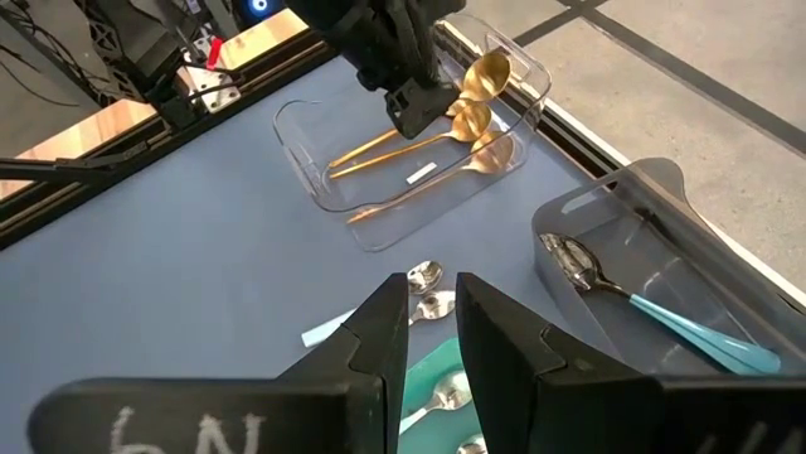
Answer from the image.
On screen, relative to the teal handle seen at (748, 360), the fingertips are higher.
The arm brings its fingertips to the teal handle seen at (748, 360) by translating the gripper 0.262 m to the right, 0.156 m down and 0.165 m forward.
